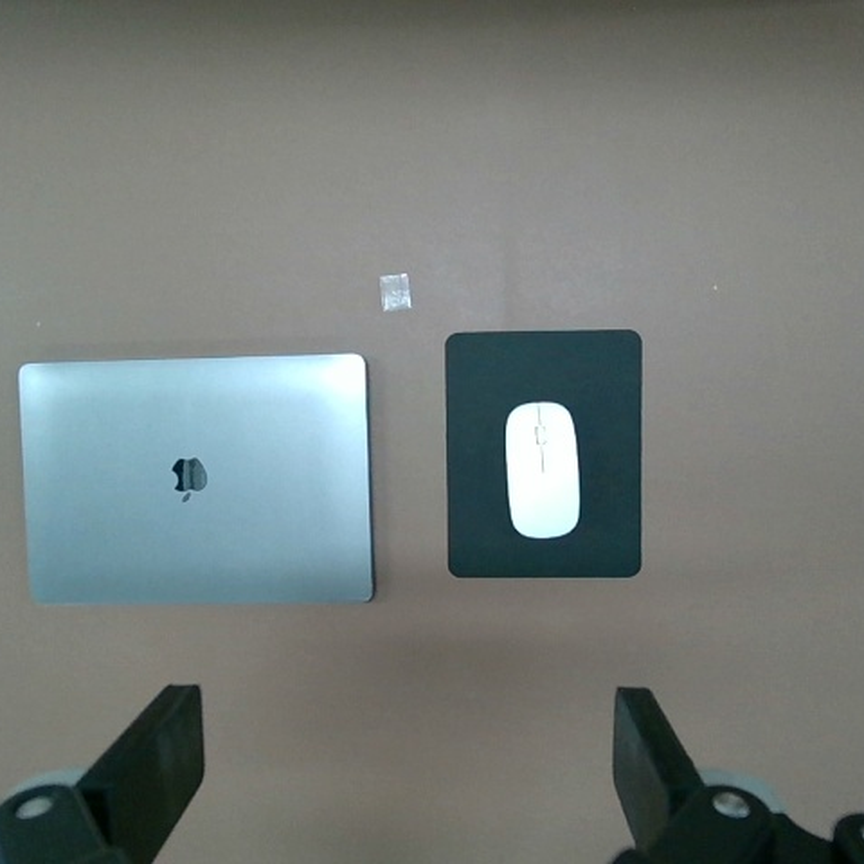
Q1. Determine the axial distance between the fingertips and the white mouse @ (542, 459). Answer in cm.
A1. I'd say 41.7 centimetres.

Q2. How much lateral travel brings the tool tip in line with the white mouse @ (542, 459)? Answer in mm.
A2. Should be 83 millimetres to the right.

